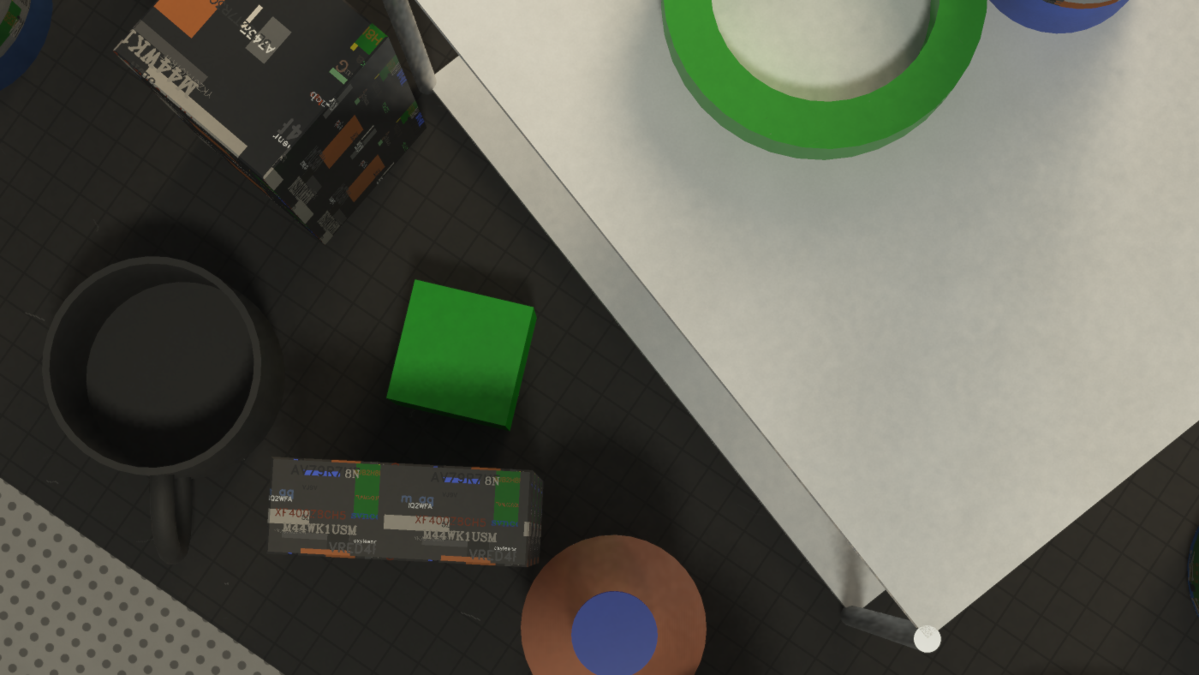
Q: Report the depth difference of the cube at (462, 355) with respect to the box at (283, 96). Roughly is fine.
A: Roughly 143 millimetres farther from the camera.
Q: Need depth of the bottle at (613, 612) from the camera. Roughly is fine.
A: Depth: 869 millimetres.
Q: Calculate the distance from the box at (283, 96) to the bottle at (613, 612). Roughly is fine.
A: Around 221 millimetres.
